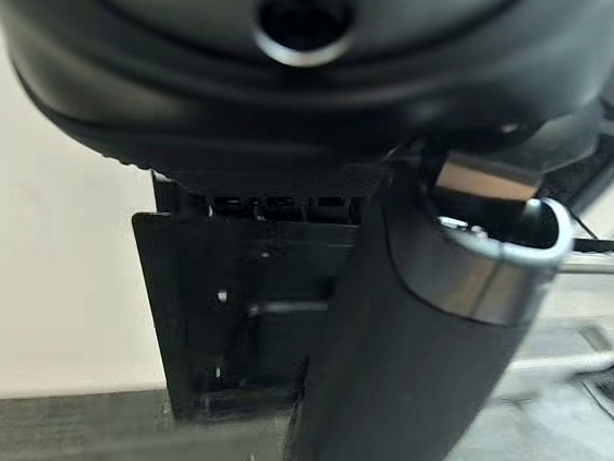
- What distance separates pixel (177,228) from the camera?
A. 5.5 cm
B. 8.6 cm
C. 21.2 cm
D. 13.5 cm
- D
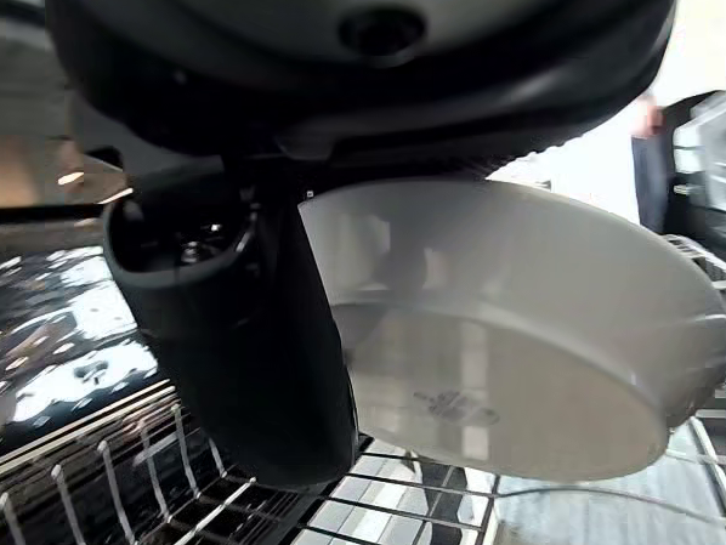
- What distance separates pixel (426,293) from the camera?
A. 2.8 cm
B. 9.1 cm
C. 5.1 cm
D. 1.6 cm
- B
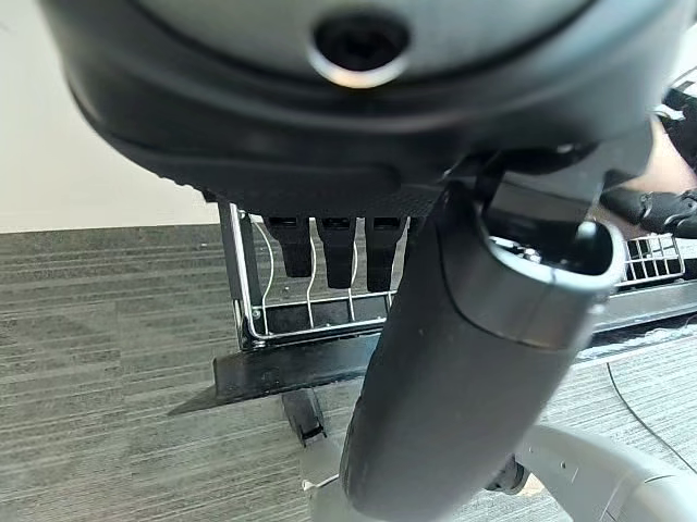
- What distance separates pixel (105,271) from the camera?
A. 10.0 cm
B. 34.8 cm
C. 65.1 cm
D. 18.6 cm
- C
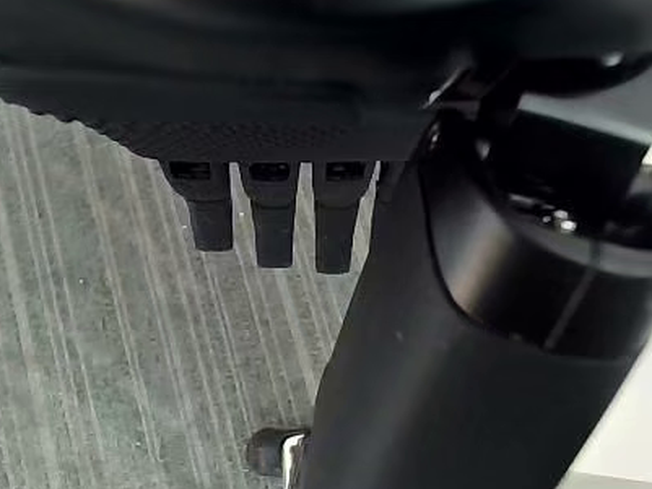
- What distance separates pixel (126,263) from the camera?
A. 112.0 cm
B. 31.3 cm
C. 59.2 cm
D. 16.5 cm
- C
